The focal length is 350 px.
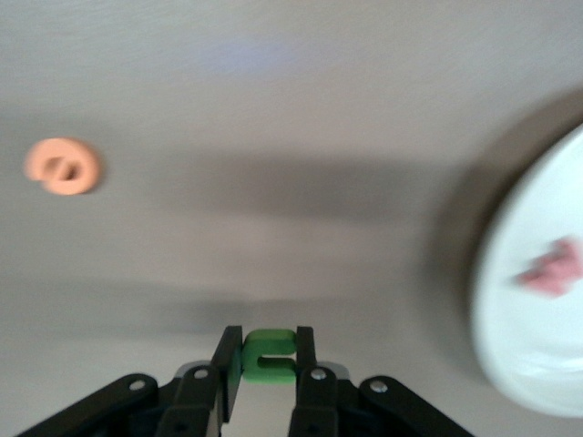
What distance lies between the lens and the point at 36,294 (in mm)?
182

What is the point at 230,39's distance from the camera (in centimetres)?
15.2

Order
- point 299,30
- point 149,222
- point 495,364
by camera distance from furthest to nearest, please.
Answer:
point 495,364
point 149,222
point 299,30

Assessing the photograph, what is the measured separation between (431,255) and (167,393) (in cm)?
14.9

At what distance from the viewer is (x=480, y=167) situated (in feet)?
0.60

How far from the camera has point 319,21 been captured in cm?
15.3

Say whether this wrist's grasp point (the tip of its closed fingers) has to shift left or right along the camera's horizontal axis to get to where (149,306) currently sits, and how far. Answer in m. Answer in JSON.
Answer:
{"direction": "left", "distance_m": 0.067}

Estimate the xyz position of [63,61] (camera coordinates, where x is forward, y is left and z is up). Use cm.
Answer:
(14.8, 9.8, 6.7)

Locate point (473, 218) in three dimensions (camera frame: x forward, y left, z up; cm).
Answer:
(19.2, -9.8, 0.1)

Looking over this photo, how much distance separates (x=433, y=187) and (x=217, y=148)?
0.11 m

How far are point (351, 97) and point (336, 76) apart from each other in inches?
0.47

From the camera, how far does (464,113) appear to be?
0.17 m

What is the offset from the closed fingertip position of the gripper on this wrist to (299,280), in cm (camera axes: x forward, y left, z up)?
(3.1, -1.4, 2.6)

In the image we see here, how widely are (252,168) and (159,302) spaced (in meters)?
0.09

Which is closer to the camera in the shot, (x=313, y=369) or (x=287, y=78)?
(x=313, y=369)

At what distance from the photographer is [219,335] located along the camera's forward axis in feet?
0.66

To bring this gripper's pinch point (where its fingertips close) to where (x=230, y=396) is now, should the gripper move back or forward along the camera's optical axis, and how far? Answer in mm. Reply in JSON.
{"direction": "back", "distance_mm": 33}

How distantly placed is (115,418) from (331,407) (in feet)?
0.19

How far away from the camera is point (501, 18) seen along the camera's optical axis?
16.0 centimetres

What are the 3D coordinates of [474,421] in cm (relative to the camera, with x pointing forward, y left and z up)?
(24.5, -12.7, -14.2)

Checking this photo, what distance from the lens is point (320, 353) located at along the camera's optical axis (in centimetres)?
21.3

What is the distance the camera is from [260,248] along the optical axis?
0.610 ft

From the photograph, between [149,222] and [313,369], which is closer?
[313,369]

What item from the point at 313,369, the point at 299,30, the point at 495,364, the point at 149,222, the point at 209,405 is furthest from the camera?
the point at 495,364

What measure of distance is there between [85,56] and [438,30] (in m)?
0.16

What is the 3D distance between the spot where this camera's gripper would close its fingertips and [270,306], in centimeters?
3.6
